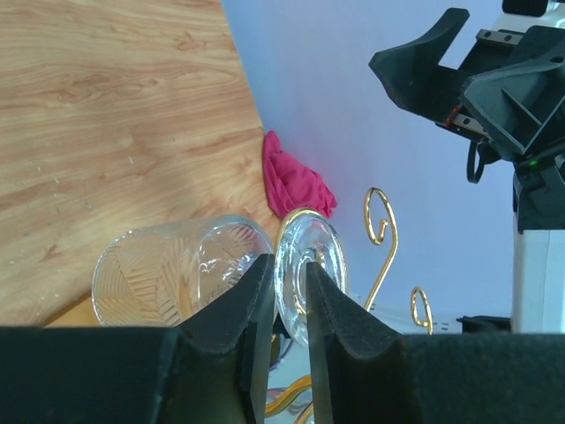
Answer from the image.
<question>Which one is closer up, the spot at (x=60, y=147) or the spot at (x=291, y=246)?</question>
<answer>The spot at (x=291, y=246).</answer>
<question>How far does the spot at (x=237, y=41) lie from the point of view of this shot (centimetres)?</question>
<answer>83.4 cm.</answer>
<question>Need depth of the spot at (x=538, y=140) from the camera. Answer in centimetres.</question>
<answer>35.4 cm.</answer>
<question>Camera-to-spot at (x=293, y=88) range (centimetres)?</question>
<answer>82.0 cm.</answer>
<question>What distance separates the spot at (x=70, y=317) from the camera (centimetres)?</question>
<answer>38.6 cm.</answer>
<question>Please tell me the depth of the spot at (x=345, y=238) as seen from the camera. Answer in centimetres.</question>
<answer>89.3 cm.</answer>
<question>If you measured straight from the spot at (x=538, y=140) to the spot at (x=293, y=88) with a ruler, what would you get (centimetres)?</question>
<answer>55.2 cm.</answer>
